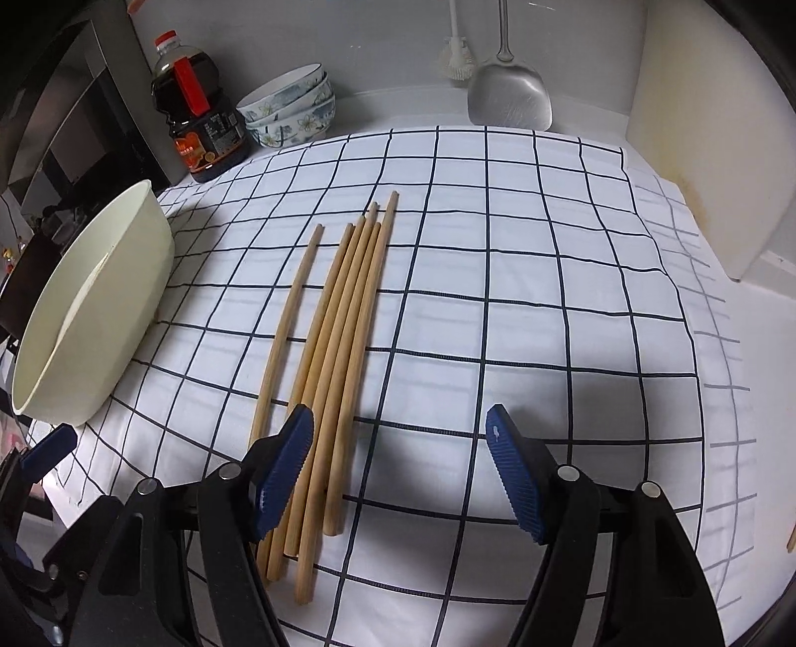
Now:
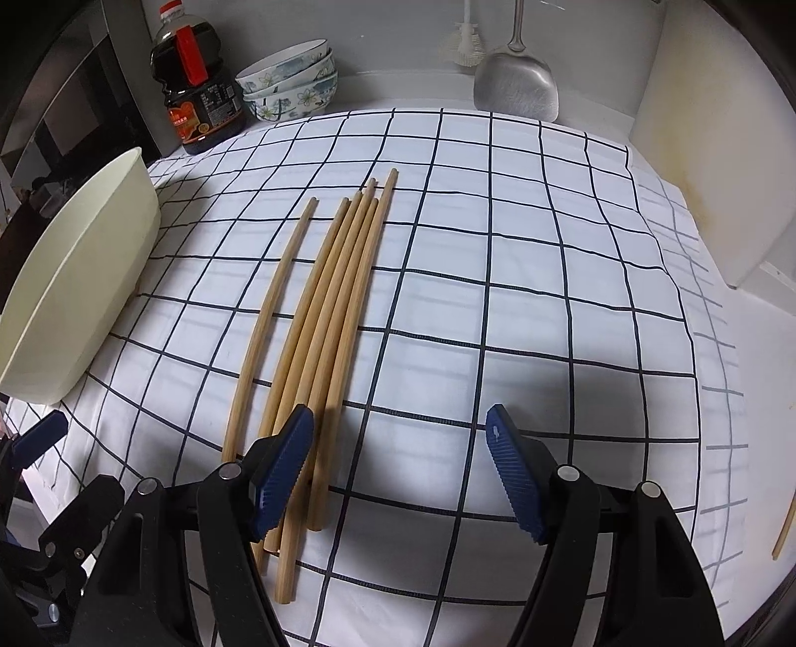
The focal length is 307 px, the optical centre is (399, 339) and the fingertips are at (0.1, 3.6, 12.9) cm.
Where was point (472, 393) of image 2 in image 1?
[473, 404]
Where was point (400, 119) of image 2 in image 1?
[398, 139]
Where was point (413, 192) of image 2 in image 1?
[414, 214]
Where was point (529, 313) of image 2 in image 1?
[528, 325]
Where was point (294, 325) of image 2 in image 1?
[307, 347]
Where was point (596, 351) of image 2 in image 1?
[594, 358]
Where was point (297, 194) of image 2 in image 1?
[304, 221]
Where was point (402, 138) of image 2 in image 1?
[401, 159]
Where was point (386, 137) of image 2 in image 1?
[386, 159]
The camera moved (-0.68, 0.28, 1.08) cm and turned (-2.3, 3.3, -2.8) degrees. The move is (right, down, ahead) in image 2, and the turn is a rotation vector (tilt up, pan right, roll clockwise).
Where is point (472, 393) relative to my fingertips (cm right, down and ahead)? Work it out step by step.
In image 1: (473, 404)
Lens distortion: small
Corrected for the turn = (473, 404) rotated by (2.3, -3.3, 2.8) degrees = (451, 394)
Disparity in x = 451 - 472 = -21 px
Pixels from centre = 451 - 399 = 52 px
Depth = (focal length * move right - pixels from centre * move ahead) / disparity = (307 * (-0.68) - 52 * 1.08) / (-21) = (-208.76 - 56.16) / (-21) = -264.92 / (-21) = 12.6 cm
Right of the camera = (x - centre x) * depth / focal length = (472 - 399) * 12.6 / 307 = 3.0 cm
Down from the camera = (y - centre y) * depth / focal length = (393 - 339) * 12.6 / 307 = 2.2 cm
Offset = (right, down, depth) - fingertips = (3.0, 2.2, 12.6) - (0.1, 3.6, 12.9) = (2.9, -1.4, -0.3) cm
Between the fingers? maybe
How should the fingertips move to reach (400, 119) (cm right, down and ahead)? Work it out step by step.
In image 1: (398, 139)
Lens distortion: too large to triangulate
Depth: about 23.6 cm
Right of the camera: about 0.1 cm
Down from the camera: about -20.9 cm
Offset = (right, down, depth) - fingertips = (0.1, -20.9, 23.6) - (0.1, 3.6, 12.9) = (0.0, -24.5, 10.7) cm
Between the fingers? no
